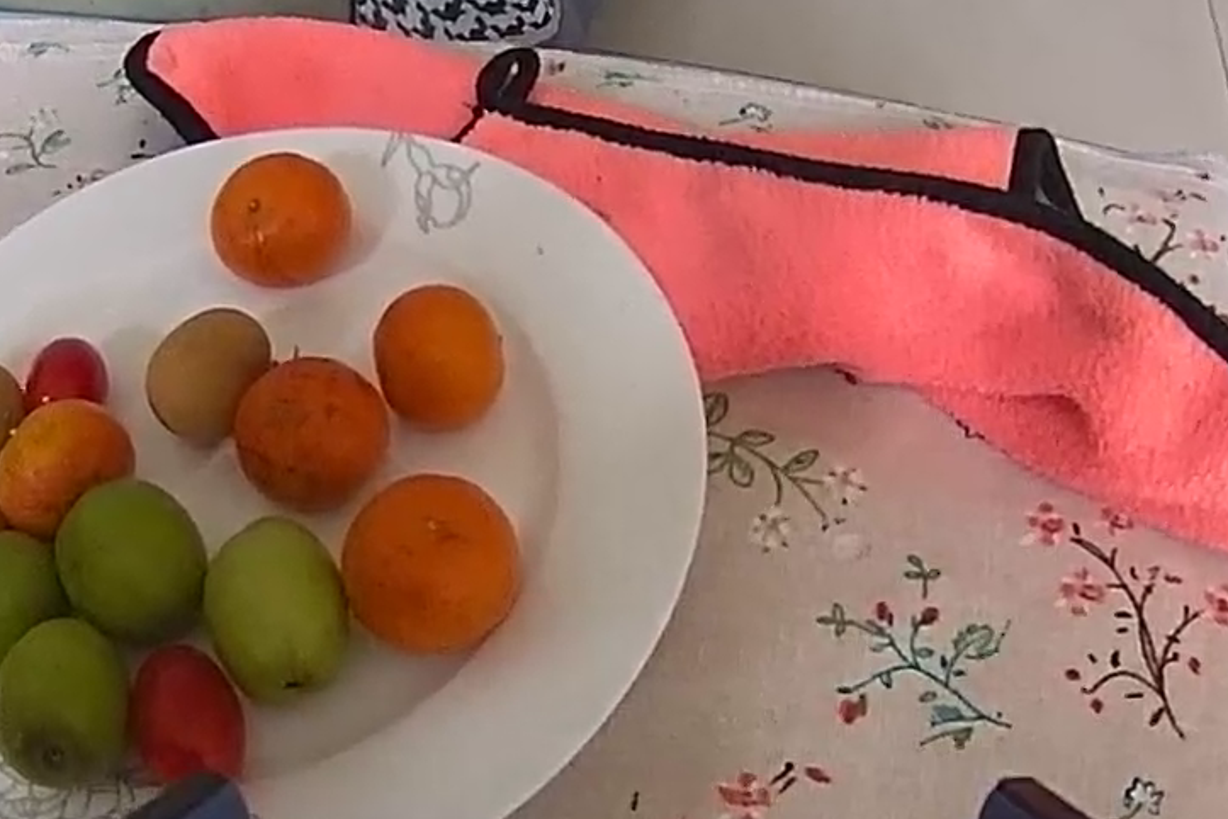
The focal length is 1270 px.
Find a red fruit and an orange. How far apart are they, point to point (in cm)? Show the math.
Red fruit: at (180, 699), depth ≈ 21.8 cm
Orange: at (435, 568), depth ≈ 22.5 cm
Gap in the image plane ≈ 5.2 cm
Depth gap = 22.5 - 21.8 = 0.7 cm
Distance = √(gap in the image plane² + depth gap²) = √(5.2² + 0.7²) = 5.2 cm
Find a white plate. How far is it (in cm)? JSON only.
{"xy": [377, 775], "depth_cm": 22.1}
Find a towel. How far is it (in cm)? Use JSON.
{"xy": [935, 260], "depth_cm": 25.7}
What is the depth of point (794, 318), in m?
0.263
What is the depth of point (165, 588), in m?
0.230
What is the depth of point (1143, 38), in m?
0.938
